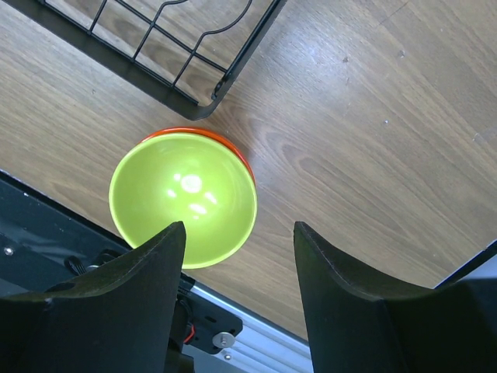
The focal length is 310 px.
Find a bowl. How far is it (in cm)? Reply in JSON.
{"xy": [182, 176], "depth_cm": 26.7}
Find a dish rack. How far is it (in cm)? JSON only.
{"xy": [121, 62], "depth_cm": 22.6}
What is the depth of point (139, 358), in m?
0.09
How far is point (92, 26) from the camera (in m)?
0.24
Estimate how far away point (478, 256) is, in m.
0.39
